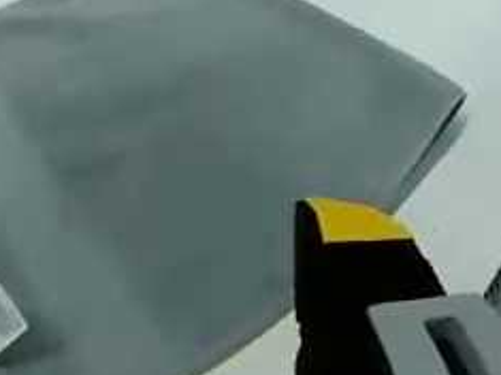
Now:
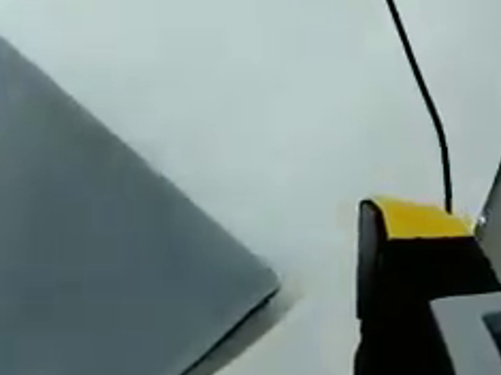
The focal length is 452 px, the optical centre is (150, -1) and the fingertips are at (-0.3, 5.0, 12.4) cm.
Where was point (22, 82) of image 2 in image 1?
out of view
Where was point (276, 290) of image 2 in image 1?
[461, 100]
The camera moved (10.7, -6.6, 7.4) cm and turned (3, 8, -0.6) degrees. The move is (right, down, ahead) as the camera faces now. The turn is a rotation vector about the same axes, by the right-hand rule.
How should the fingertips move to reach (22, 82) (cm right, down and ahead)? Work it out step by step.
In image 1: out of view, so can't triangulate
Estimated depth ~ 34.7 cm
Right of the camera ~ -10.2 cm
Down from the camera ~ 6.6 cm
From the fingertips = (right, down, depth) - fingertips = (-10.2, 6.6, 34.7) - (-0.3, 5.0, 12.4) = (-9.9, 1.6, 22.3) cm
Between the fingers? no
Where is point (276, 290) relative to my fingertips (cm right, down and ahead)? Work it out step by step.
In image 1: (461, 100)
Lens distortion: too large to triangulate
Estimated depth ~ 19.0 cm
Right of the camera ~ 6.5 cm
Down from the camera ~ 15.0 cm
From the fingertips = (right, down, depth) - fingertips = (6.5, 15.0, 19.0) - (-0.3, 5.0, 12.4) = (6.8, 10.0, 6.6) cm
Between the fingers? no
